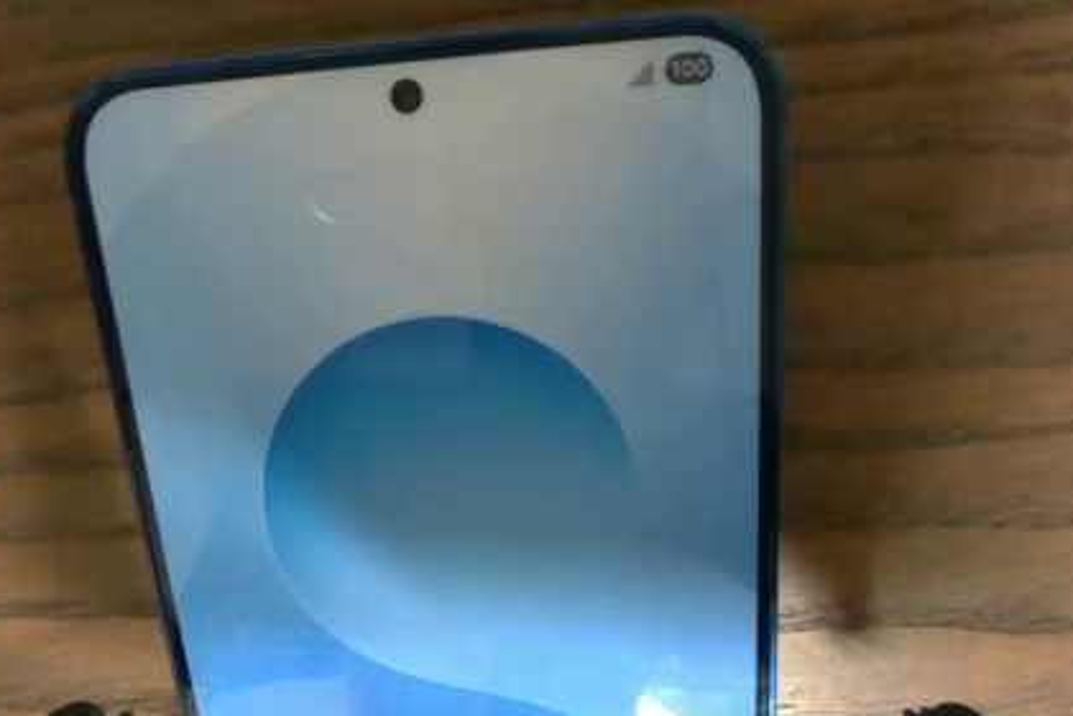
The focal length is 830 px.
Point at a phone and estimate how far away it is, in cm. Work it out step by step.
Pixel: (433, 244)
Edges: (134, 469), (775, 469)
Apparent span = 775 - 134 = 641 px
Real span ≈ 7.3 cm
Depth = focal length · real span / apparent span = 830 · 7.3 / 641 = 9.5 cm
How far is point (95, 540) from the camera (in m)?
0.108
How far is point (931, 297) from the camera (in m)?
0.095
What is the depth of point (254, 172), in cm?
8.6
